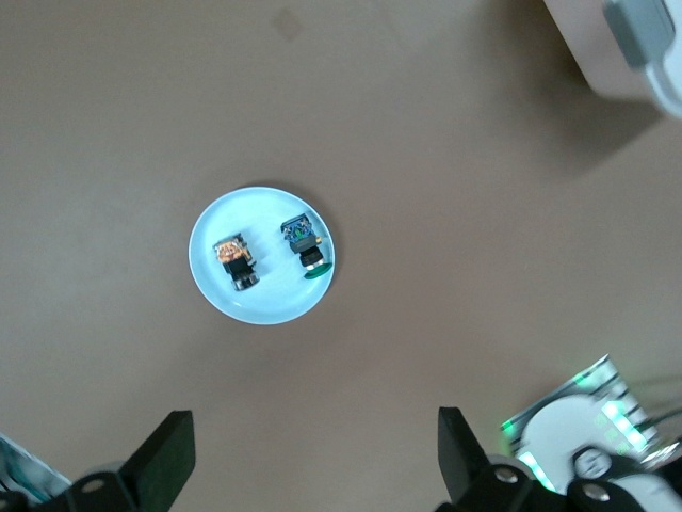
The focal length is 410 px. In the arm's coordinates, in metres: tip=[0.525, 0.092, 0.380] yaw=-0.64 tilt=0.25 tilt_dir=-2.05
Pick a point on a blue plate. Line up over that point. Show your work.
Blue plate: pixel (214, 288)
Spot straight below the gripper: (323, 209)
Gap right in the image ≈ -0.149 m
Gap up in the image ≈ -0.102 m
Image right, in the arm's axes = (cos(yaw), sin(yaw)) = (cos(-0.64), sin(-0.64)) = (0.802, -0.597)
Image up, in the arm's axes = (-sin(yaw), cos(yaw)) = (0.597, 0.802)
Move = gap right * image right + gap up * image up = -0.149 * (0.802, -0.597) + (-0.102) * (0.597, 0.802) = (-0.180, 0.007) m
Goal = tip + move = (0.525, 0.092) + (-0.180, 0.007) = (0.345, 0.099) m
Distance to move = sqrt((-0.180)^2 + 0.007^2) = 0.180 m
Already lined up (within 0.02 m)? 0.180 >= 0.02, so no
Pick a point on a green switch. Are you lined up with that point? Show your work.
Green switch: pixel (304, 242)
Spot straight below the gripper: (323, 209)
Gap right in the image ≈ -0.024 m
Gap up in the image ≈ -0.034 m
Image right, in the arm's axes = (cos(yaw), sin(yaw)) = (cos(-0.64), sin(-0.64)) = (0.802, -0.597)
Image up, in the arm's axes = (-sin(yaw), cos(yaw)) = (0.597, 0.802)
Move = gap right * image right + gap up * image up = -0.024 * (0.802, -0.597) + (-0.034) * (0.597, 0.802) = (-0.040, -0.013) m
Goal = tip + move = (0.525, 0.092) + (-0.040, -0.013) = (0.485, 0.079) m
Distance to move = sqrt((-0.040)^2 + (-0.013)^2) = 0.042 m
Lined up (within 0.02 m)? 0.042 >= 0.02, so no
